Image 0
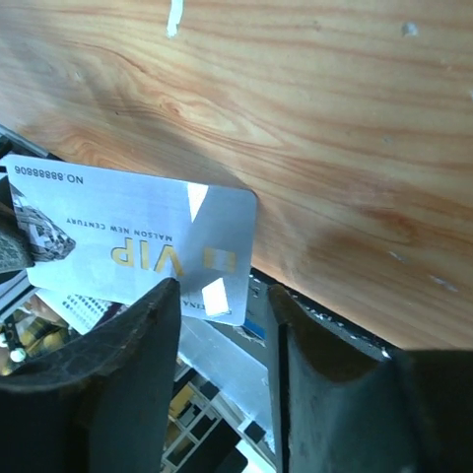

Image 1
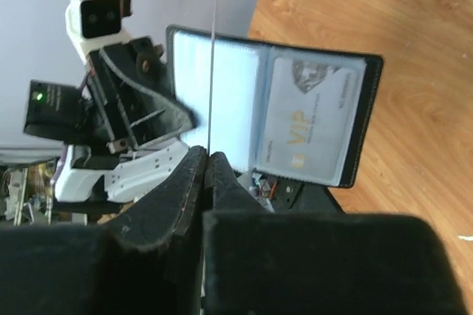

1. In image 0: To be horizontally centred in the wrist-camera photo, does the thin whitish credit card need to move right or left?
right
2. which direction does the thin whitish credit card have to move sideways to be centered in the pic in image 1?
left
